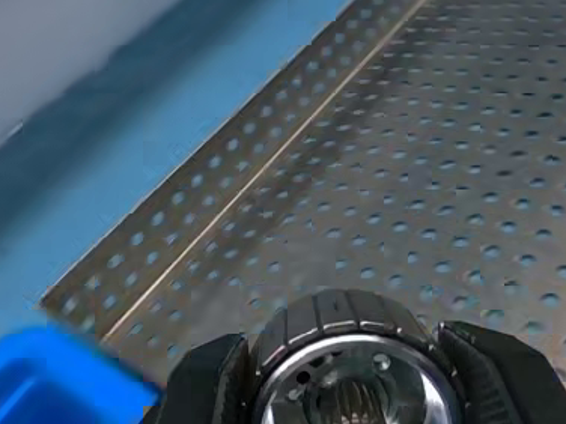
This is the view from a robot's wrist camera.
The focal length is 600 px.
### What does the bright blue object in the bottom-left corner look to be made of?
Smooth plastic, by the look of it

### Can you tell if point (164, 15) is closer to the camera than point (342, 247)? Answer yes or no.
no

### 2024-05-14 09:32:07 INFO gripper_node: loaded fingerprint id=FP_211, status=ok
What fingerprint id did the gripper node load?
FP_211

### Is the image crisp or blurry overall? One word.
Blurry

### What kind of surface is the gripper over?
It's over a grey sheet perforated with rows of small holes.

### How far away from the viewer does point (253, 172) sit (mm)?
349mm

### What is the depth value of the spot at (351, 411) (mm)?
83mm

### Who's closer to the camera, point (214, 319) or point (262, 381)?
point (262, 381)

